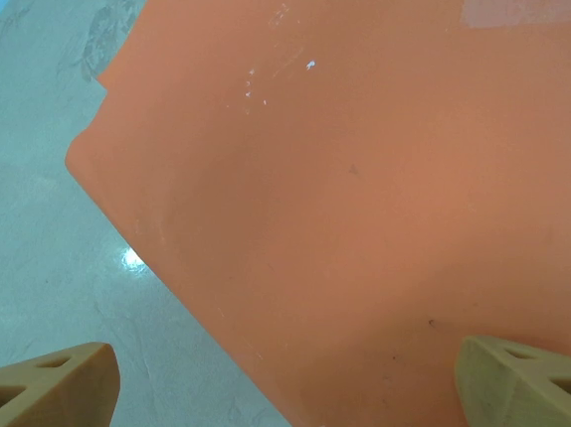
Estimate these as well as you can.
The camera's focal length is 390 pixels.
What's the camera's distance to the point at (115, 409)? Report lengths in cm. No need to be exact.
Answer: Its depth is about 23 centimeters.
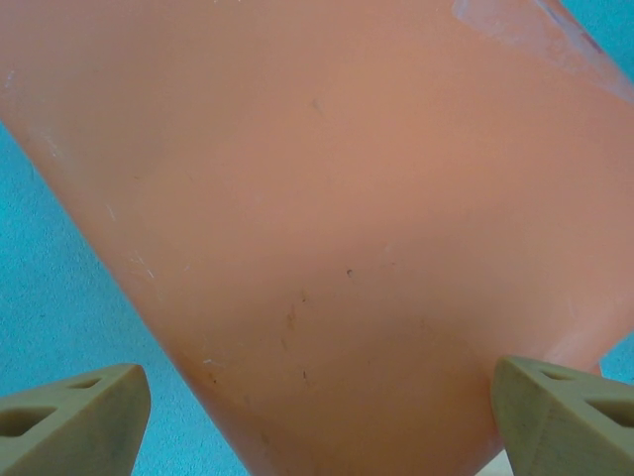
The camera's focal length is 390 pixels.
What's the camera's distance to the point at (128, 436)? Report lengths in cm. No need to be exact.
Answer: Its depth is about 9 centimeters.
